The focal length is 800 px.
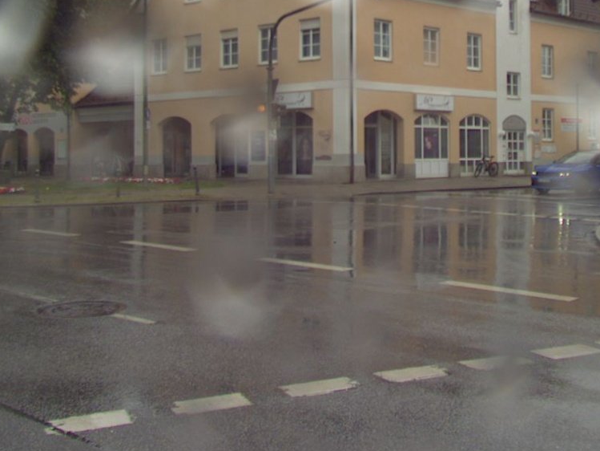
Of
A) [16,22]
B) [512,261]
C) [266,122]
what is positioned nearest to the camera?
[16,22]

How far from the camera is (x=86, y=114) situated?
137 feet

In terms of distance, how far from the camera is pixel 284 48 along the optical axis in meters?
32.7

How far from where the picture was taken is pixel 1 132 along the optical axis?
2985 cm

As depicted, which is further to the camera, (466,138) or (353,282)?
(466,138)

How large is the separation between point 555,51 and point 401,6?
1156 centimetres

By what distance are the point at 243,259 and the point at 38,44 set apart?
12030 mm

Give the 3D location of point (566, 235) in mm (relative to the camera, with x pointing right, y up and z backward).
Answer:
(13902, -488, -41712)

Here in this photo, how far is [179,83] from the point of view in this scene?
36.7 metres

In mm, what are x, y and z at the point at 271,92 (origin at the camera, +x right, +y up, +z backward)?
(-1196, 5430, -33362)

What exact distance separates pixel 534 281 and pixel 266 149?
50.5ft

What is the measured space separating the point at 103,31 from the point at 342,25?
11.2 m

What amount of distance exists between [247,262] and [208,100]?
7230mm

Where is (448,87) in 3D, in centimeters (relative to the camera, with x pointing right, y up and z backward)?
(661, 597, -3499)

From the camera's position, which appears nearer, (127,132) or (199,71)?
(199,71)

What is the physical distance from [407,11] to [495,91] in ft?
22.4

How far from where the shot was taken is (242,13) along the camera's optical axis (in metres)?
34.0

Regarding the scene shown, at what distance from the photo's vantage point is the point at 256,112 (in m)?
33.9

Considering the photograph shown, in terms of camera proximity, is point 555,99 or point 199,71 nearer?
point 199,71

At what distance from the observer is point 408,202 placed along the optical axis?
110 feet

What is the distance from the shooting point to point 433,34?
34725mm

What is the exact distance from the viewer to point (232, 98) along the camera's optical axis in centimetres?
3467

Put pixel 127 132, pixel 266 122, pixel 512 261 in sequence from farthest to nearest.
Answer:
pixel 127 132
pixel 512 261
pixel 266 122
